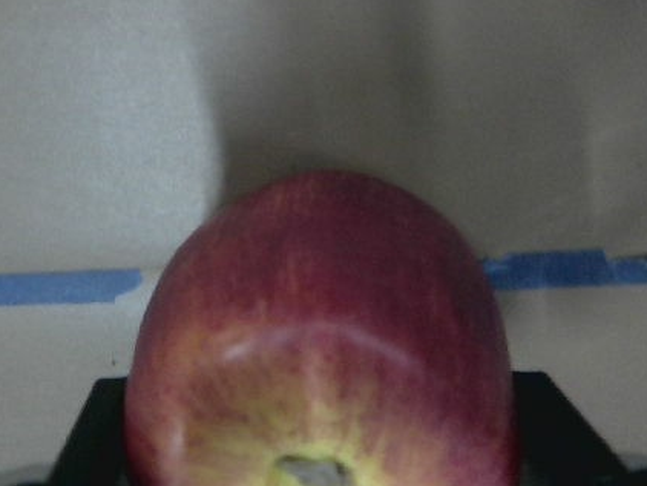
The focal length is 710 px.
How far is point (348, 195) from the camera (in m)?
0.163
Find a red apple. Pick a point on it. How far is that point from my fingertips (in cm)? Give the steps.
Where the fingertips would meet: at (317, 399), depth ≈ 16.0 cm
Red apple: at (321, 368), depth ≈ 13.6 cm
Forward = object depth - fingertip depth = 13.6 - 16.0 = -2.4 cm
Right of the fingertips ≈ -0.1 cm
Down from the fingertips ≈ -1.4 cm
Total distance = √(forward² + right² + down²) = √((-2.4)² + (-0.1)² + (-1.4)²) = 2.8 cm
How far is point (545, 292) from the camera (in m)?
0.169
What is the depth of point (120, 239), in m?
0.180
